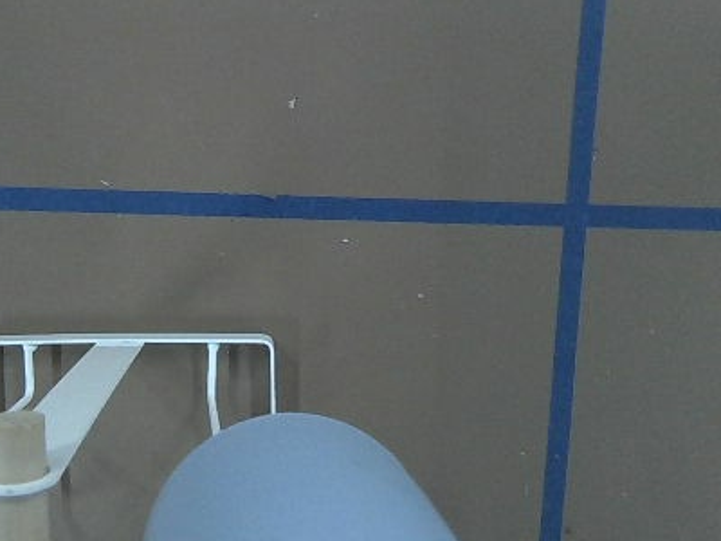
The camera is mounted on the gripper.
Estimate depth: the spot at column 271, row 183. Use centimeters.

about 35.8 centimeters

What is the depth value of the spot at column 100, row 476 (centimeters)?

about 36.1 centimeters

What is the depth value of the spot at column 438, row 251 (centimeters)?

about 36.9 centimeters

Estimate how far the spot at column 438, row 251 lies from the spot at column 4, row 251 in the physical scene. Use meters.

about 0.187 meters

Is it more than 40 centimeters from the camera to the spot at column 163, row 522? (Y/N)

N

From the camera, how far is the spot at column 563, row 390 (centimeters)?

about 38.3 centimeters

